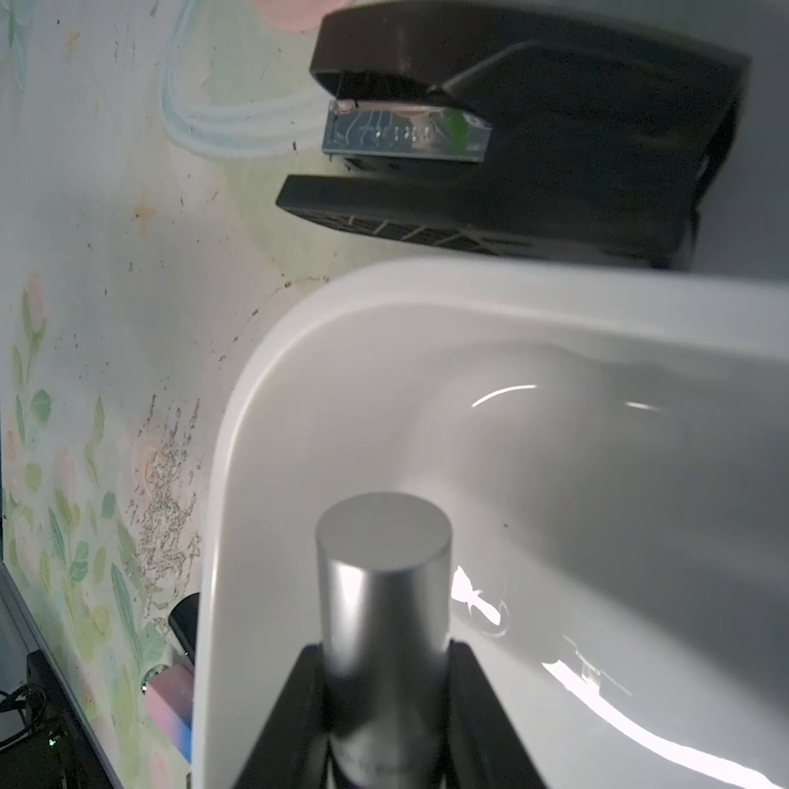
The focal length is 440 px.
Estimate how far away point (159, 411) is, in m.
0.25
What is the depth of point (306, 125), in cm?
16.3
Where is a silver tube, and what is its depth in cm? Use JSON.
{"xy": [384, 535], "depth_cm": 7.3}
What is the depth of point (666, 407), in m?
0.10
